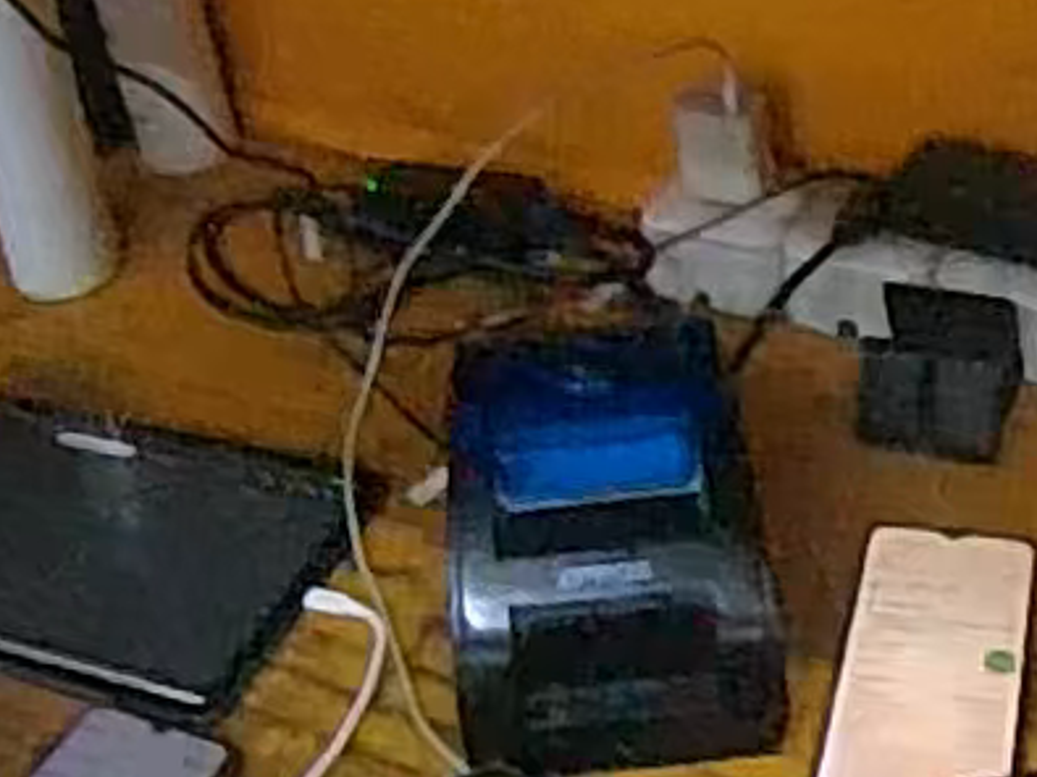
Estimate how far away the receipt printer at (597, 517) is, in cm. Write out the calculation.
Endpoints: (616, 323), (616, 770)
Real size ≈ 18.2 cm
Size in the image = 770 - 323 = 447 px
Focal length ≈ 1730 px
Distance = focal length · real size / size in the image = 1730 · 18.2 / 447 = 70.4 cm
